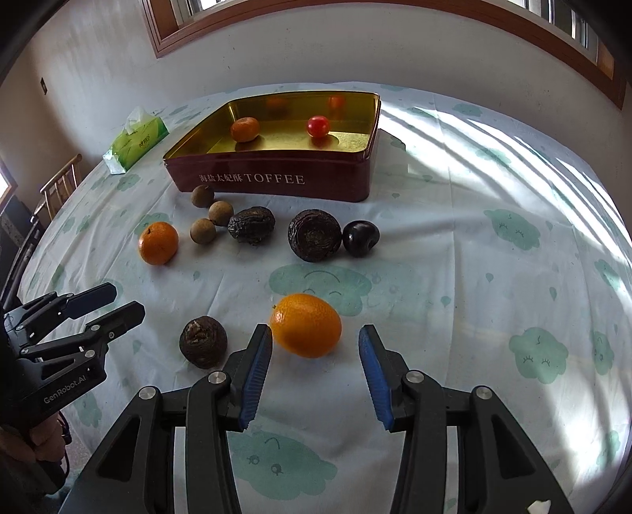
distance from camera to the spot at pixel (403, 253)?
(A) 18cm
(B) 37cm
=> (A) 18cm
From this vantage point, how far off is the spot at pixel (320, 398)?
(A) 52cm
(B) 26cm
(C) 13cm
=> (C) 13cm
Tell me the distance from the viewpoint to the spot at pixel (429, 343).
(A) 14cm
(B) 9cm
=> (A) 14cm
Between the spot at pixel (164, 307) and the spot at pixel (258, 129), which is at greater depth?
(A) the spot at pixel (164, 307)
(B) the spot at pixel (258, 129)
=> (B) the spot at pixel (258, 129)
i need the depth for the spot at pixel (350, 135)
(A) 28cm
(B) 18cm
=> (A) 28cm
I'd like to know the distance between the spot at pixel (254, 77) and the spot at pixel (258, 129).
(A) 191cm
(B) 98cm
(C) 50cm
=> (C) 50cm
